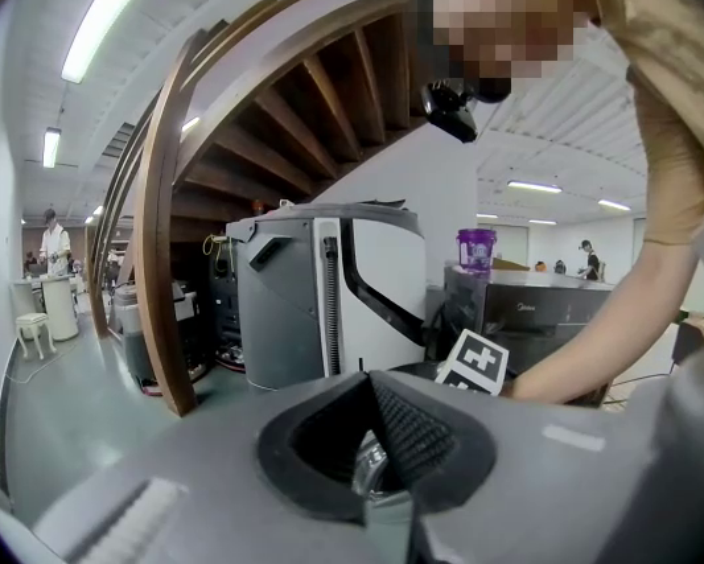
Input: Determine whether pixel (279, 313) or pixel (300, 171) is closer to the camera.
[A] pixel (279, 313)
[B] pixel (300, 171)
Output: A
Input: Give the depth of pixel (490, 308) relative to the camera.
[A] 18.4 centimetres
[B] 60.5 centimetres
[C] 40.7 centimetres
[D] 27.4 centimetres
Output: C
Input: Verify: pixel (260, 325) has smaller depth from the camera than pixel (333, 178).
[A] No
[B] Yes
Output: B
